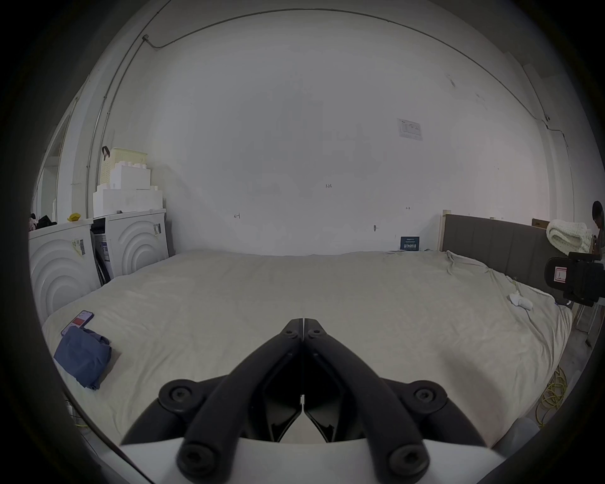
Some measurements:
In this picture, how far from the camera is the spot at pixel (363, 190)?
Roughly 115.4 cm.
the camera and the spot at pixel (211, 121) less than 200 cm apart?
Yes.
distance from camera to the spot at pixel (312, 107)?
Roughly 103.9 cm.
between the spot at pixel (346, 151) and the spot at pixel (219, 322) which is further from camera
The spot at pixel (346, 151).
